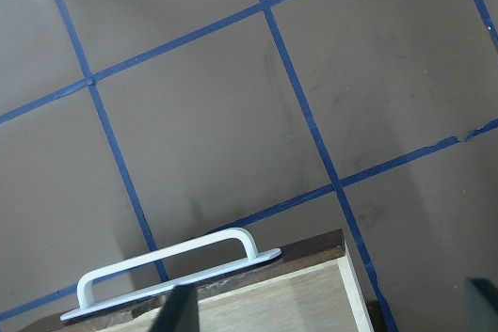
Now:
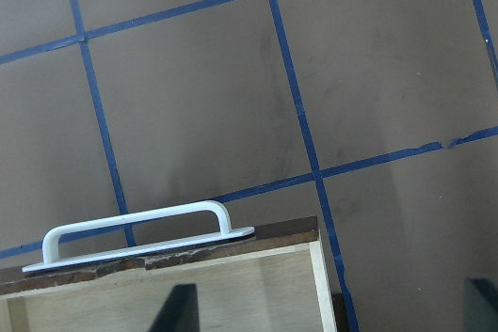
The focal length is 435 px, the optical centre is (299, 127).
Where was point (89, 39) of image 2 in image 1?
[97, 81]
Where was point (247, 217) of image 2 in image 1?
[273, 237]
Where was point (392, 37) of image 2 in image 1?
[393, 38]
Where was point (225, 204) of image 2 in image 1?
[249, 227]
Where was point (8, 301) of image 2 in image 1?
out of view
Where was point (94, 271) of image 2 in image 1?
[129, 312]
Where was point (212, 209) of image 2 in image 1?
[236, 236]
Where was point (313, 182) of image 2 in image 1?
[333, 193]
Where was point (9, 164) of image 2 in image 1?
[37, 212]
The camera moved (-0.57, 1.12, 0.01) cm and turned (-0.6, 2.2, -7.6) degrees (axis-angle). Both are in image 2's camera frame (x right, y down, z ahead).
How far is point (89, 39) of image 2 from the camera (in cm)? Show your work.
In image 1: (97, 81)
Lens distortion: small
Corrected for the turn = (97, 81) rotated by (0.6, -2.2, 7.6) degrees = (84, 48)
Parallax in y = 48 - 39 = 9 px, too small to triangulate
Estimated depth ≈ 54.6 cm
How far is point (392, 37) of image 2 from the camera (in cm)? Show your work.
In image 1: (393, 38)
Lens distortion: small
Corrected for the turn = (393, 38) rotated by (0.6, -2.2, 7.6) degrees = (387, 46)
Parallax in y = 46 - 37 = 9 px, too small to triangulate
Estimated depth ≈ 53.3 cm
